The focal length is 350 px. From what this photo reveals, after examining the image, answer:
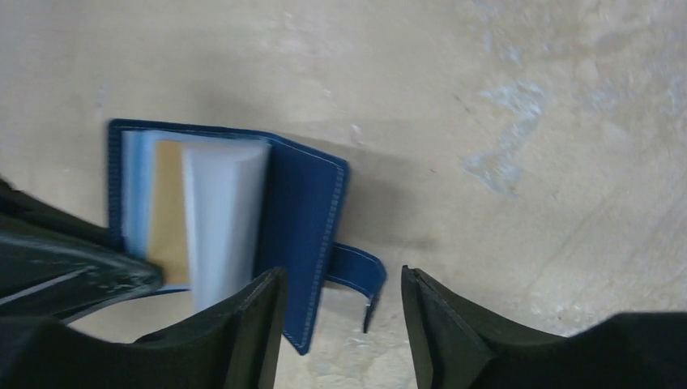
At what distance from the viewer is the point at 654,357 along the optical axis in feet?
0.117

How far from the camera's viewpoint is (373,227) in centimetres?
21.4

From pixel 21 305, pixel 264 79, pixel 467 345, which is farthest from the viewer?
pixel 264 79

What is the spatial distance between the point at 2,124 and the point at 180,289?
24.6cm

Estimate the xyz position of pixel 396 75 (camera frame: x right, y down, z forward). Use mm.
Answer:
(26, -70, 199)

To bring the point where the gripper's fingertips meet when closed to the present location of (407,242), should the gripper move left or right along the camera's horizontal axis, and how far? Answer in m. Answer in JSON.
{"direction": "right", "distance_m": 0.036}

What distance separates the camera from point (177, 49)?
0.239 metres

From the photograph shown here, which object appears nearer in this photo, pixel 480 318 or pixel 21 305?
pixel 480 318

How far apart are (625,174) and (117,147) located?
25.0 cm

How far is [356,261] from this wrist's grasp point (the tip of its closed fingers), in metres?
0.064

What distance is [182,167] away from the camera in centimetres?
17.0

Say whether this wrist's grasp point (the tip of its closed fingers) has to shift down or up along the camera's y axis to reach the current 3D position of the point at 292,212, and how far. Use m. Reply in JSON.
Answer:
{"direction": "up", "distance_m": 0.019}

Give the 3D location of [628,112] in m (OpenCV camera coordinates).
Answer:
(0.136, -0.043, 0.169)

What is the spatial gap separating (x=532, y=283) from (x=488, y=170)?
6.6cm

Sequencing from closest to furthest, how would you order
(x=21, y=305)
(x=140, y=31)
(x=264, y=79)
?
(x=21, y=305) < (x=264, y=79) < (x=140, y=31)

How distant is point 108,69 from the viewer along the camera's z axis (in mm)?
257

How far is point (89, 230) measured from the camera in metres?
0.185

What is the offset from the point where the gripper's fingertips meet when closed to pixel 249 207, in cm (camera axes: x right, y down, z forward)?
(-5.0, -2.2, 3.3)

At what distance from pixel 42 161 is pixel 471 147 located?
336 millimetres

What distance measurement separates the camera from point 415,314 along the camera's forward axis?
0.449 ft

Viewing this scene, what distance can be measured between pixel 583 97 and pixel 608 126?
0.019 m

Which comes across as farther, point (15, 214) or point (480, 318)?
point (15, 214)

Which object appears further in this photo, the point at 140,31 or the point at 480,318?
the point at 140,31

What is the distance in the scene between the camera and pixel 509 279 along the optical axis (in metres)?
0.195

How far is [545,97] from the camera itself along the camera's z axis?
179 millimetres

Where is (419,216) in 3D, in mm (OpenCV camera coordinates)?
(40, 10, 205)

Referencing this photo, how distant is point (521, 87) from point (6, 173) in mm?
408
